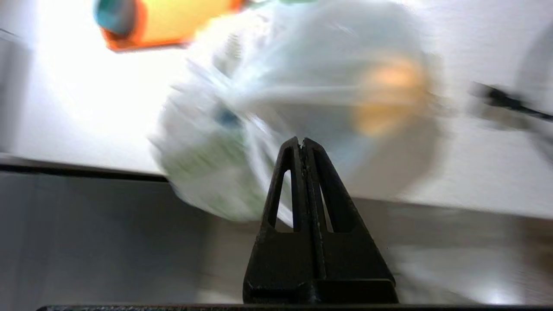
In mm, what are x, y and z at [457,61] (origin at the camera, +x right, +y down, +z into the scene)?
(228, -116, 359)

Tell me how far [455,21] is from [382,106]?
0.20 meters

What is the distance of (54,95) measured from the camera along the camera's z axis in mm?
683

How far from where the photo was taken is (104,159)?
22.51 inches

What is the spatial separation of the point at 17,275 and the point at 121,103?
597 millimetres

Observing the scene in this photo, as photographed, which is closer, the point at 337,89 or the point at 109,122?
the point at 337,89

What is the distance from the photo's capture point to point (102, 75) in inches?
23.79

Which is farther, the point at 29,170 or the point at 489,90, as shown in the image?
the point at 29,170

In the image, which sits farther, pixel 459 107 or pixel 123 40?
pixel 123 40

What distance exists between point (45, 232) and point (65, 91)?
1.409 ft

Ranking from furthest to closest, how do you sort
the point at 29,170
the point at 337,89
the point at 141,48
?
the point at 29,170 → the point at 141,48 → the point at 337,89

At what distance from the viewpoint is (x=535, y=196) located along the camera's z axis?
0.30 meters

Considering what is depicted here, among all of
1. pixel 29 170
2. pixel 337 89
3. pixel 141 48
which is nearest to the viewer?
pixel 337 89

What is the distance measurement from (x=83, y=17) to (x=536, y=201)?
913 millimetres

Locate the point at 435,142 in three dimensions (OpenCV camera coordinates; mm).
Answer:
(193, -12, 347)

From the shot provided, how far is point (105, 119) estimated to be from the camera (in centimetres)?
58.4

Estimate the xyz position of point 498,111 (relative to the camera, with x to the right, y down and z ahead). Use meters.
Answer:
(0.258, -0.048, 0.330)

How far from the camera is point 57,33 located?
71.5 cm

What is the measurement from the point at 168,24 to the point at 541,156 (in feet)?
2.01

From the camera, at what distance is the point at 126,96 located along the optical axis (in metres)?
0.56

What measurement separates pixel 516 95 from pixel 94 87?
743 millimetres

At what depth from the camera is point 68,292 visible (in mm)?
834

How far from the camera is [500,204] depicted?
1.012 ft
